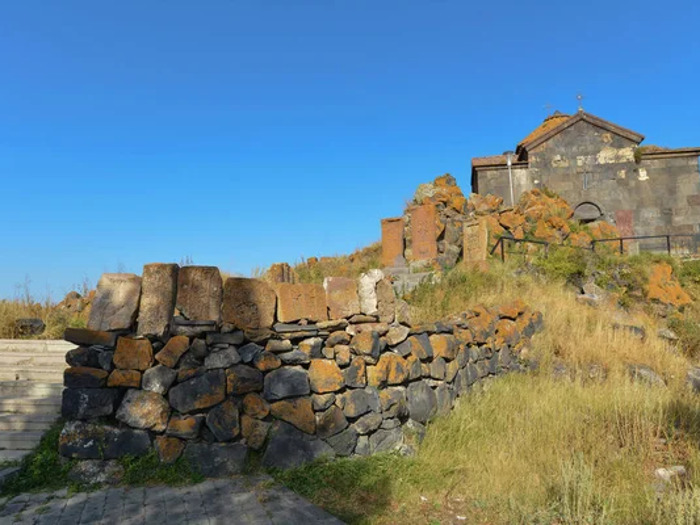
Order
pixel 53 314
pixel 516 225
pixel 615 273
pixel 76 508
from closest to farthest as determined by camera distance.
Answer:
pixel 76 508, pixel 53 314, pixel 615 273, pixel 516 225

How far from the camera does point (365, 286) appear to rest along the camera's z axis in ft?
16.8

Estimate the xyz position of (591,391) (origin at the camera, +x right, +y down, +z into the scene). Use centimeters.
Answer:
(305, 164, 614)

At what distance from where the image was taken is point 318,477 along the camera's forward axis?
4042mm

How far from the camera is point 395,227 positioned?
13.5 metres

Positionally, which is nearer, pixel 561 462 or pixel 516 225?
pixel 561 462

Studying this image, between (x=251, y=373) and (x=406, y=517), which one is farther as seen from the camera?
(x=251, y=373)

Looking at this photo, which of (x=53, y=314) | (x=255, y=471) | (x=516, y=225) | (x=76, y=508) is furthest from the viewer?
(x=516, y=225)

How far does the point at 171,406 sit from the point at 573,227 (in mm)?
15190

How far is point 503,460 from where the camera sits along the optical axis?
14.6ft

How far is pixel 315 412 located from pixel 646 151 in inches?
893

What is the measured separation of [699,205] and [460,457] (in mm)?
21945

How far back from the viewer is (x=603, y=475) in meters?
4.21

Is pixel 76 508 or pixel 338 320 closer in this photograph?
pixel 76 508

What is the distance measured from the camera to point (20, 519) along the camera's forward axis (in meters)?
3.28

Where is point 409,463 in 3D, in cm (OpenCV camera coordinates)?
(54, 185, 443)

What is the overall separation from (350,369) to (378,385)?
1.30 feet

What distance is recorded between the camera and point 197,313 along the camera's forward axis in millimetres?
4234

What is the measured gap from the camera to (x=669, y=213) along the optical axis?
21.1 m

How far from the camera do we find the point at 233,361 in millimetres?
4249

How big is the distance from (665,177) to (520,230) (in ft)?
35.9

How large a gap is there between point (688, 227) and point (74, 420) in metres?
24.0

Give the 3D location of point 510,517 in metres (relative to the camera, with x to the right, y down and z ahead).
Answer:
(1.18, 1.88, 3.56)
